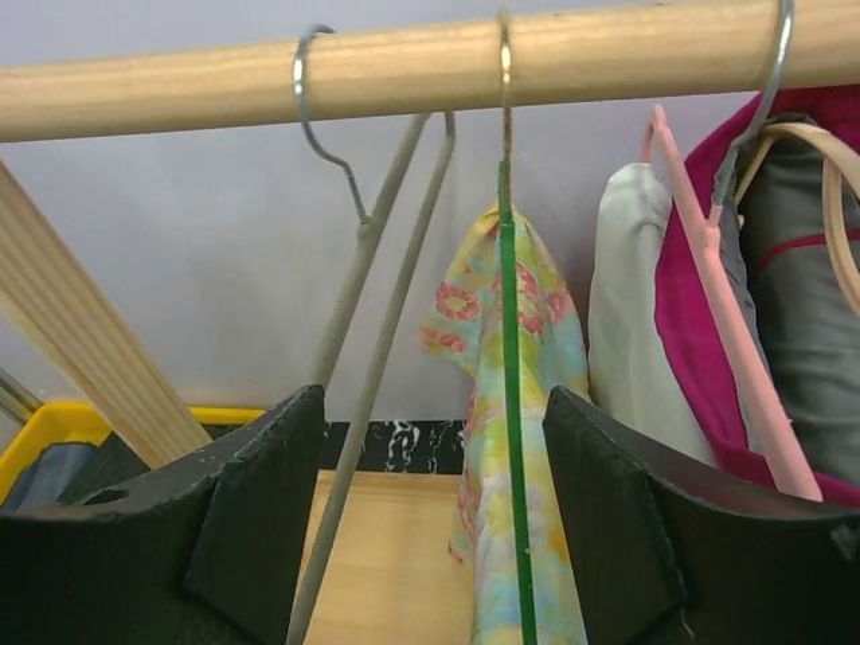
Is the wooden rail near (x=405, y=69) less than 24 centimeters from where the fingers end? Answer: Yes
